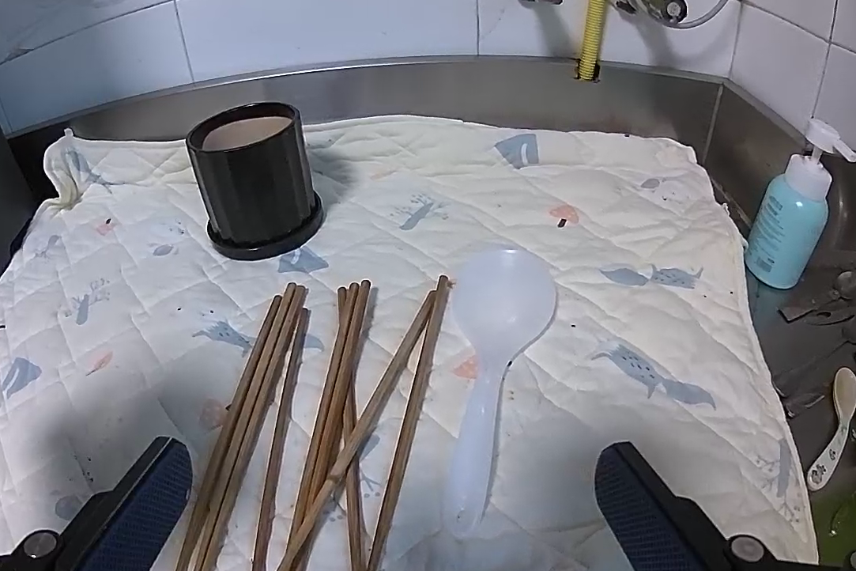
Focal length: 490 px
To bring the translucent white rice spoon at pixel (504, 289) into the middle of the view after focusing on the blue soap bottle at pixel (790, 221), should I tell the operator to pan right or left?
left
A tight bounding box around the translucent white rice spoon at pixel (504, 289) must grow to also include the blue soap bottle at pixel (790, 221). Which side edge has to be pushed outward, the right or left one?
right
